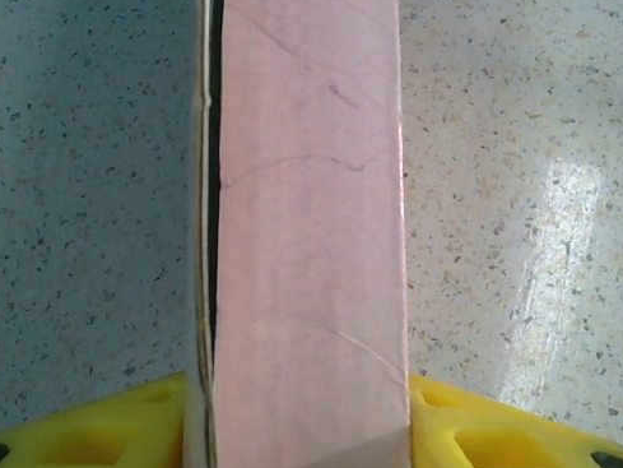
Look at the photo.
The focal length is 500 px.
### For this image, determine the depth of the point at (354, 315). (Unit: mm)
70

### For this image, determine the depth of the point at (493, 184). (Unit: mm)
210

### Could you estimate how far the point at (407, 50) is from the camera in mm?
218

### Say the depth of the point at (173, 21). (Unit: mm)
220

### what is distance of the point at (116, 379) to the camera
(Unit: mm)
198

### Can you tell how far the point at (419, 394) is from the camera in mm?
80

